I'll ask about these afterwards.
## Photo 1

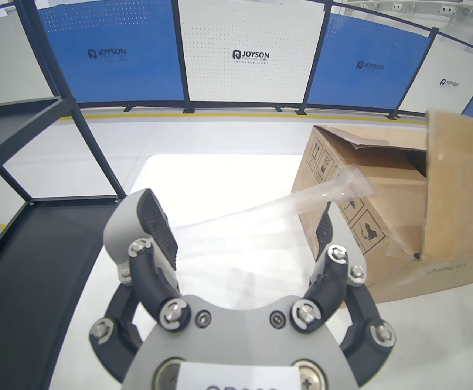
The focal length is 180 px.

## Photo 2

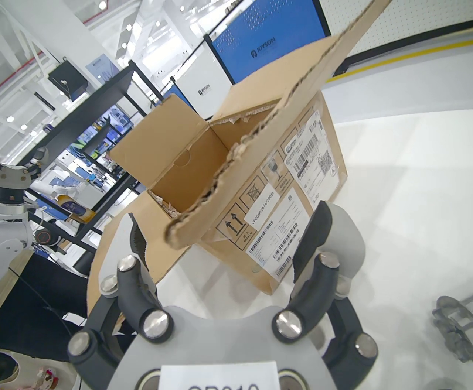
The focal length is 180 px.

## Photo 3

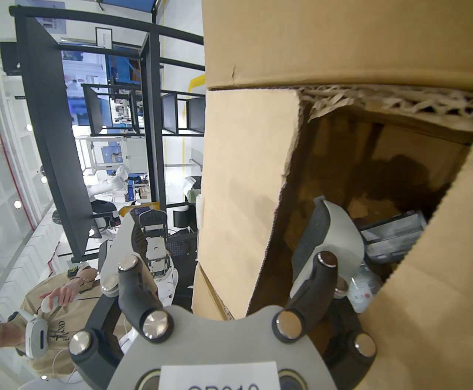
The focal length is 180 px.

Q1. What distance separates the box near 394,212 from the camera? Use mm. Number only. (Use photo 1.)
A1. 169

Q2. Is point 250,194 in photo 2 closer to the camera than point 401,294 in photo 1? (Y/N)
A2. Y

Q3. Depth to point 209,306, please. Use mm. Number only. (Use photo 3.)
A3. 228

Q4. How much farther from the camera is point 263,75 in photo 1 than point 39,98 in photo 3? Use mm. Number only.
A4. 1539

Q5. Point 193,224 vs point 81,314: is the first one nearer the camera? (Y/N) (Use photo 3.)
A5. N

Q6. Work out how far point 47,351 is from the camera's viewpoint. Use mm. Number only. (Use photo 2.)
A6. 559

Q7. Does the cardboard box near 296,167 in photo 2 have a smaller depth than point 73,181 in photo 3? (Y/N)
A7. Y

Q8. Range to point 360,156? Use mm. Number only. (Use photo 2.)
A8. 313

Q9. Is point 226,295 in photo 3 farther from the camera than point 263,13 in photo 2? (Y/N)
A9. N

